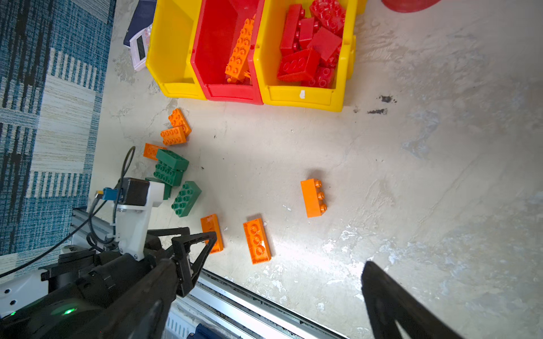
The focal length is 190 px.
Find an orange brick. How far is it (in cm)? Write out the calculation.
Pixel: (178, 120)
Opposite edges: (172, 111), (186, 136)
Span in the image = √((186 - 172)² + (136 - 111)²) = 29 px
Physical span ≈ 6.5 cm
Distance from the camera = focal length · physical span / span in the image = 190 · 6.5 / 29 = 42.6 cm
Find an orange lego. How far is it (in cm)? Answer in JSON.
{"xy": [314, 197], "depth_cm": 26.3}
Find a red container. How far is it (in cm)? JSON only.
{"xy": [223, 14], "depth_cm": 34.0}
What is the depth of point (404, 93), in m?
0.251
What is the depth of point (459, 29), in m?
0.231
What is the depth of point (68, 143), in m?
0.582
